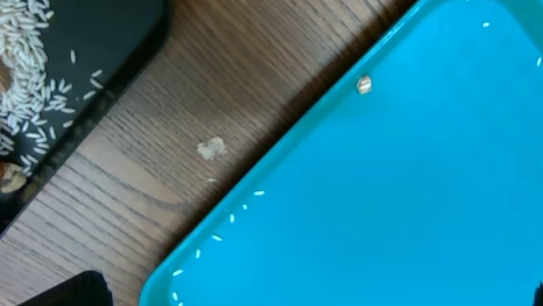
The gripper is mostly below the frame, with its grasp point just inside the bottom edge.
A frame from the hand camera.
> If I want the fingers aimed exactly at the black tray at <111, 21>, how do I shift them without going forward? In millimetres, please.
left: 101 millimetres, then up: 30 millimetres
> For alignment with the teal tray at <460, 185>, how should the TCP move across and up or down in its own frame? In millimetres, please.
right: 86 millimetres, then down: 76 millimetres
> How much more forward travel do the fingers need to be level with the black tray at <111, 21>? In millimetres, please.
approx. 144 millimetres
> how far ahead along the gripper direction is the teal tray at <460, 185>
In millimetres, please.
approx. 167 millimetres
